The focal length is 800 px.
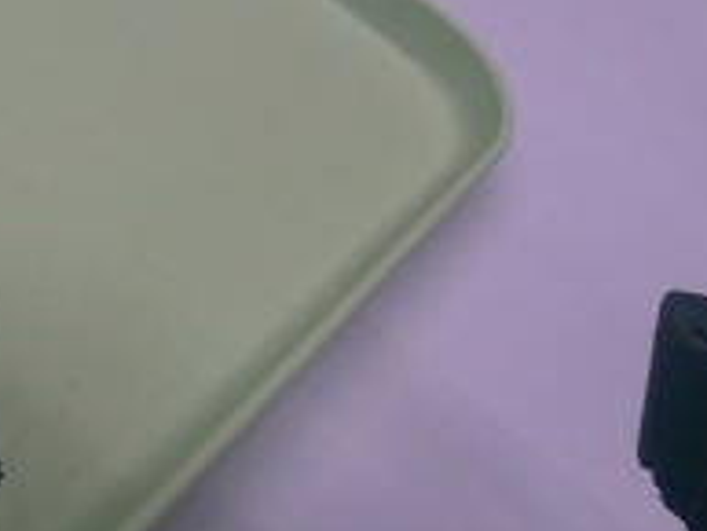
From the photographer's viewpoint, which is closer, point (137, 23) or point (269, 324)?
point (269, 324)

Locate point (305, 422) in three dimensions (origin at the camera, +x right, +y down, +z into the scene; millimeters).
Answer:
(-9, 27, 138)

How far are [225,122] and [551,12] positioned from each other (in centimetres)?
14.1

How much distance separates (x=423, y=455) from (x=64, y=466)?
6.4 centimetres

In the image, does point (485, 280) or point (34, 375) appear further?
point (485, 280)

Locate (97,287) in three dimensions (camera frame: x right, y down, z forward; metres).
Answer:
(-0.044, 0.004, 0.132)

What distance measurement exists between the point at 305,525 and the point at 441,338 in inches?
2.04

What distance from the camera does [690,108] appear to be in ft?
0.88

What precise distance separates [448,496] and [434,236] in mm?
60

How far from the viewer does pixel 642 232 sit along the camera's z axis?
0.22 meters

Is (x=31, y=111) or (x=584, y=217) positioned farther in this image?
(x=584, y=217)

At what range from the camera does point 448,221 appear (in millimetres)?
185

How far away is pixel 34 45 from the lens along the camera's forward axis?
6.20 inches

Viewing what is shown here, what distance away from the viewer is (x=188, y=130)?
163 mm

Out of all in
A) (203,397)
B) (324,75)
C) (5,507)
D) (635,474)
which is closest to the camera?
(5,507)

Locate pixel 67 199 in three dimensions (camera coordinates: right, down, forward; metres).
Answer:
(-0.052, -0.012, 0.140)

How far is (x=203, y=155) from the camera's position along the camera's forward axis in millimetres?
161

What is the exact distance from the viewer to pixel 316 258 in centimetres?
15.9

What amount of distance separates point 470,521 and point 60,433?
7.2 centimetres

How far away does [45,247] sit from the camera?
0.13 m

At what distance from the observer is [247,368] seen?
136mm

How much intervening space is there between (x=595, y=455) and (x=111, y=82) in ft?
0.41

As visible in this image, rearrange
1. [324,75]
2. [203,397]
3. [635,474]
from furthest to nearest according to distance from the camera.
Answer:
[324,75], [635,474], [203,397]
